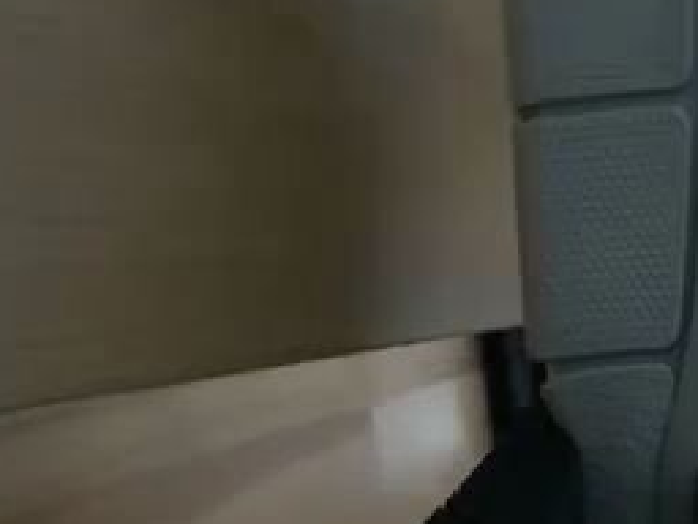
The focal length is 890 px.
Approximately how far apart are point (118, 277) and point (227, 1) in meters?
0.05

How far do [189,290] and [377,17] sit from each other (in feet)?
0.25

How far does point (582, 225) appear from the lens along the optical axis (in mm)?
87

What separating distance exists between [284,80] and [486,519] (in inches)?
3.59

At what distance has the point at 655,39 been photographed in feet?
0.28

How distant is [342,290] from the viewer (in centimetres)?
15.0

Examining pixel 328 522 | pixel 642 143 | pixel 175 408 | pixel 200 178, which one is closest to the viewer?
pixel 642 143

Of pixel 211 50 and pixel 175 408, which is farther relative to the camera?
pixel 175 408

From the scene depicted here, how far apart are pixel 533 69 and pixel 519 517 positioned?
0.144 feet

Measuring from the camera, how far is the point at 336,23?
0.526ft

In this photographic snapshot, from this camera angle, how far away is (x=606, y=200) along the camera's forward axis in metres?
0.09

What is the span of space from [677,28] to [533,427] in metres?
0.04

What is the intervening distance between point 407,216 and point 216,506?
18.1 cm

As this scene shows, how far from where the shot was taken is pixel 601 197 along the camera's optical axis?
0.09m

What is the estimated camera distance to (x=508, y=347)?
19.84 inches

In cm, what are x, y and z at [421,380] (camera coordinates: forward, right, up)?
(43.9, 3.6, -5.9)

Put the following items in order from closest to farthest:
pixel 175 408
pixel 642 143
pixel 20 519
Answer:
pixel 642 143, pixel 20 519, pixel 175 408

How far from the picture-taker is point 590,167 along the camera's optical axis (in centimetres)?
8.6

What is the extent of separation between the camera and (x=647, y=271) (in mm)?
85

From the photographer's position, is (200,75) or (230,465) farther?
(230,465)

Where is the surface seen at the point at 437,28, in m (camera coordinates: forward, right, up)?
(0.195, 0.020, 0.051)

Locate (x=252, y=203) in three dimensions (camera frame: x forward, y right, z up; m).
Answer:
(0.134, -0.013, 0.008)

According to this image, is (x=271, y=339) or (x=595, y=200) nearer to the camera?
(x=595, y=200)
